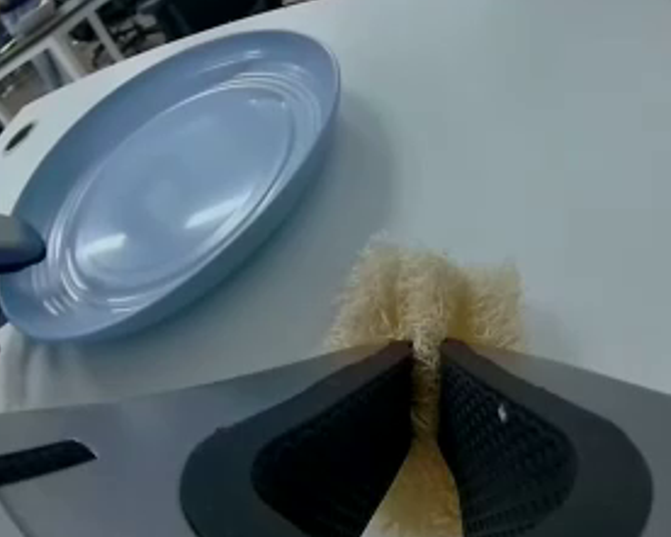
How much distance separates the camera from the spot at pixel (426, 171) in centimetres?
Around 17.7 cm.

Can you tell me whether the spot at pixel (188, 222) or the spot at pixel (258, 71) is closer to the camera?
The spot at pixel (188, 222).

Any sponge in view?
Yes.

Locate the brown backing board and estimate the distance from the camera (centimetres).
Not in this picture.

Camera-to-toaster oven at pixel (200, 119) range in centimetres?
Not visible.

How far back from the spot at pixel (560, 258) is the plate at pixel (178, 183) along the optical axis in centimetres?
Around 10.6 cm.

